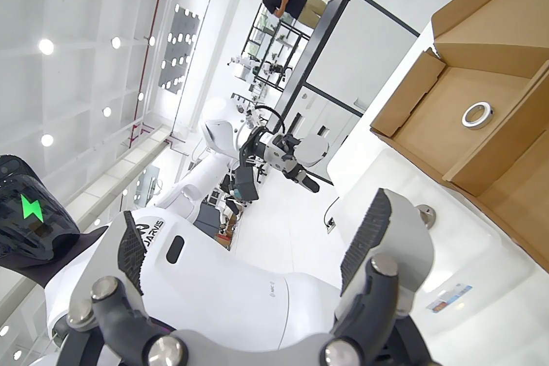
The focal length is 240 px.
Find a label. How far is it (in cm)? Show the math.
Location: (447, 297)
Opposite edges: (429, 309), (465, 285)
Apparent size = √((465 - 429)² + (309 - 285)²) = 43 px
True size ≈ 6.6 cm
Depth = focal length × true size / apparent size = 240 × 6.6 / 43 = 36.8 cm
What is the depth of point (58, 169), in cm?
501.8
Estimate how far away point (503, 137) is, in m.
0.302
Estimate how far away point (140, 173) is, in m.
6.407
